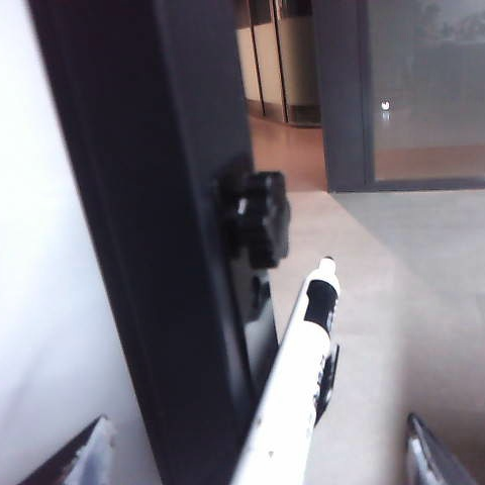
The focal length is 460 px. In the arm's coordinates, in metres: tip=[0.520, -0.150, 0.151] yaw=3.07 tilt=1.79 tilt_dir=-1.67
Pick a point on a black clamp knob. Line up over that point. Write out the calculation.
Black clamp knob: at (258, 217)
Going straight down, the gripper lands at: (269, 482)
Offset right in the picture ≈ 0.001 m
Offset up in the picture ≈ 0.030 m
Picture right, in the arm's axes = (cos(yaw), sin(yaw)) = (cos(3.07), sin(3.07)) = (-0.997, 0.072)
Picture up, in the arm's axes = (-sin(yaw), cos(yaw)) = (-0.072, -0.997)
Move = offset right × picture right + offset up × picture up = 0.001 × (-0.997, 0.072) + 0.030 × (-0.072, -0.997) = (-0.003, -0.030) m
Target = tip + move = (0.520, -0.150) + (-0.003, -0.030) = (0.517, -0.180) m
Length of the move = √((-0.003)² + (-0.030)²) = 0.030 m
Lined up before moving (within 0.02 m)? 0.030 ≥ 0.02, so no
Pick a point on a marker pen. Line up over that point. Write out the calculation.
Marker pen: at (297, 380)
Going straight down, the gripper lands at: (269, 482)
Offset right in the picture ≈ 0.006 m
Offset up in the picture ≈ 0.033 m
Picture right, in the arm's axes = (cos(yaw), sin(yaw)) = (cos(3.07), sin(3.07)) = (-0.997, 0.072)
Picture up, in the arm's axes = (-sin(yaw), cos(yaw)) = (-0.072, -0.997)
Move = offset right × picture right + offset up × picture up = 0.006 × (-0.997, 0.072) + 0.033 × (-0.072, -0.997) = (-0.008, -0.032) m
Target = tip + move = (0.520, -0.150) + (-0.008, -0.032) = (0.512, -0.182) m
Length of the move = √((-0.008)² + (-0.032)²) = 0.033 m
Lined up before moving (within 0.02 m)? 0.033 ≥ 0.02, so no
